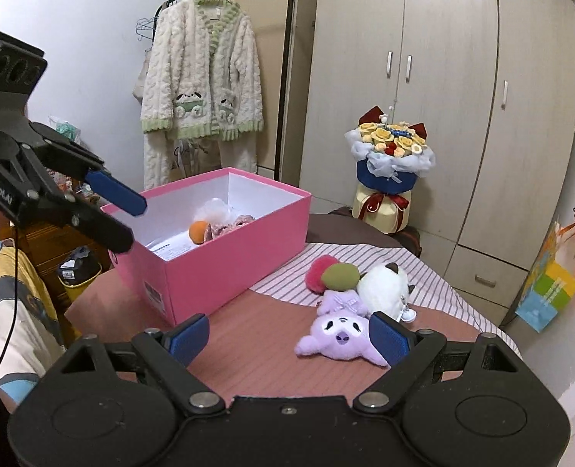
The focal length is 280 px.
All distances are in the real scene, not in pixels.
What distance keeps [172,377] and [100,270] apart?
1.312 metres

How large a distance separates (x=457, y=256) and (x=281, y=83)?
913 millimetres

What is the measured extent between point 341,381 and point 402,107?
0.944 metres

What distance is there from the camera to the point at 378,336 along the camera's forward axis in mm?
119

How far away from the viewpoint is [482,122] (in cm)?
76.4

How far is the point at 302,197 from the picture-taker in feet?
1.603

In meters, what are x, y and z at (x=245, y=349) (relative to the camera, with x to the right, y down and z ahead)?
(-0.050, 0.136, 0.317)

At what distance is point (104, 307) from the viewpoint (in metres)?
0.345

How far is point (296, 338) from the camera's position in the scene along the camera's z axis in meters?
0.341

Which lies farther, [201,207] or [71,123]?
[71,123]

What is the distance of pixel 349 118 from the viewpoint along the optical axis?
1022mm

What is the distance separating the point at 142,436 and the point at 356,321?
1.022ft

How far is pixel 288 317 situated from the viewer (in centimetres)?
37.2

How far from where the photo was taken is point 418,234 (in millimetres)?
979

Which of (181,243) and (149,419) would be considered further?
(181,243)

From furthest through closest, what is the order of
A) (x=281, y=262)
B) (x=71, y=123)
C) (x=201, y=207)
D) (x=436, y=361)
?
(x=71, y=123) → (x=201, y=207) → (x=281, y=262) → (x=436, y=361)

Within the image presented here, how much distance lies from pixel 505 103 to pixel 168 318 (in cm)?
111.0

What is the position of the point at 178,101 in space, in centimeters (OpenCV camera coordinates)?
(-42.7, -52.7, 99.1)

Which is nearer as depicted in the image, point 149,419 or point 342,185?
point 149,419

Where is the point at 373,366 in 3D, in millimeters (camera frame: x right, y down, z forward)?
(103, 158, 307)

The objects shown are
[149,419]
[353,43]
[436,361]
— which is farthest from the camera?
[353,43]

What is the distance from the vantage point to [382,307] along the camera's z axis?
34.1 centimetres

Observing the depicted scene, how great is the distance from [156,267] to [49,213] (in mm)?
177
